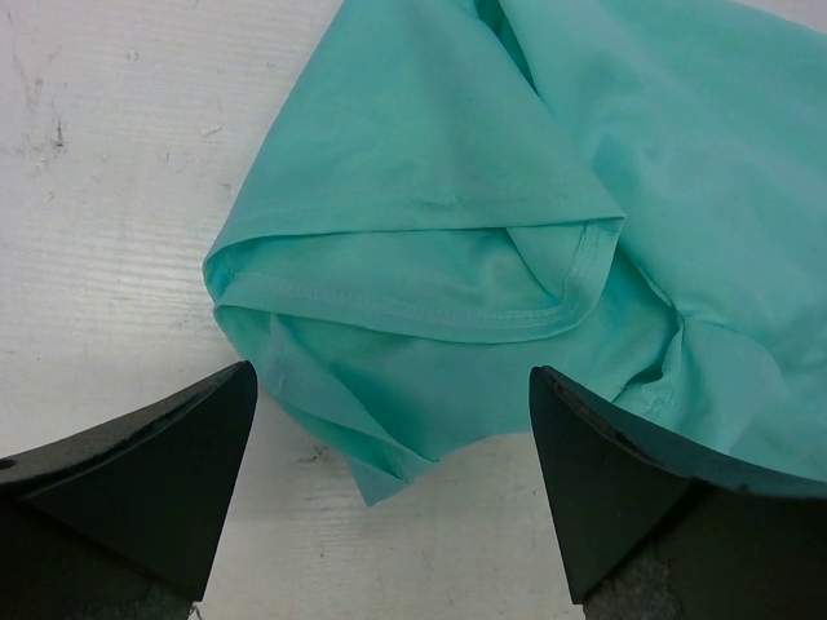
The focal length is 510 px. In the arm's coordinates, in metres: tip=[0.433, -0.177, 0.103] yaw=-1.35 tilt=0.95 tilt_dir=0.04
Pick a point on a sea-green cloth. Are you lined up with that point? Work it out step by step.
Sea-green cloth: pixel (492, 190)
Spot straight below the gripper: (359, 361)
Offset right in the image ≈ 0.059 m
Offset up in the image ≈ 0.078 m
Image right, in the arm's axes = (cos(yaw), sin(yaw)) = (cos(-1.35), sin(-1.35)) = (0.219, -0.976)
Image up, in the arm's axes = (-sin(yaw), cos(yaw)) = (0.976, 0.219)
Move = offset right * image right + offset up * image up = 0.059 * (0.219, -0.976) + 0.078 * (0.976, 0.219) = (0.089, -0.041) m
Goal = tip + move = (0.433, -0.177) + (0.089, -0.041) = (0.522, -0.218) m
Distance to move = sqrt(0.089^2 + (-0.041)^2) = 0.098 m
Lined up (within 0.02 m)? 0.098 >= 0.02, so no
